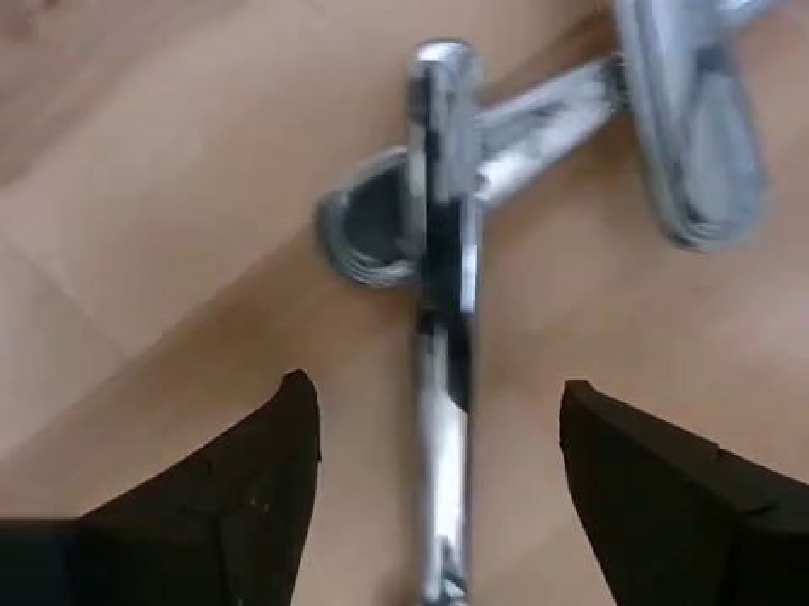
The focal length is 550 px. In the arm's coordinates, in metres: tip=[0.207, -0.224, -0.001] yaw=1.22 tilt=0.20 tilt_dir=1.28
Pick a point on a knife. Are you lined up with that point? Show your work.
Knife: pixel (441, 375)
Where the gripper would land: (435, 408)
Error right in the image ≈ -0.002 m
Error up in the image ≈ 0.010 m
Image right, in the arm's axes = (cos(yaw), sin(yaw)) = (cos(1.22), sin(1.22)) = (0.344, 0.939)
Image up, in the arm's axes = (-sin(yaw), cos(yaw)) = (-0.939, 0.344)
Move = error right × image right + error up × image up = -0.002 × (0.344, 0.939) + 0.010 × (-0.939, 0.344) = (-0.010, 0.002) m
Target = tip + move = (0.207, -0.224) + (-0.010, 0.002) = (0.197, -0.222) m
Distance to move = √((-0.010)² + 0.002²) = 0.010 m
Lined up (within 0.02 m)? 0.010 < 0.02, so yes
